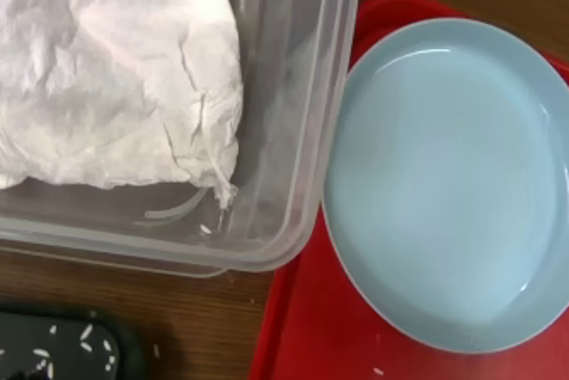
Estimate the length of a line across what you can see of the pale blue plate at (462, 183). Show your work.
Actual size ≈ 18.3 cm
Edge pixels: (437, 346), (496, 30)
Apparent size = √((496 - 437)² + (346 - 30)²) = 321 px
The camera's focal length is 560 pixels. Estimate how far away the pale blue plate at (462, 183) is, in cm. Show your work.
Distance from the camera = focal length × actual size / apparent size = 560 × 18.3 / 321 = 31.9 cm
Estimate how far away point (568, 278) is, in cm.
33.1
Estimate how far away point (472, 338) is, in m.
0.31
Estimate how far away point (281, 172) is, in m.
0.20
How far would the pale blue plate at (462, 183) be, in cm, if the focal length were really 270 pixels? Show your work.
Distance from the camera = focal length × actual size / apparent size = 270 × 18.3 / 321 = 15.4 cm
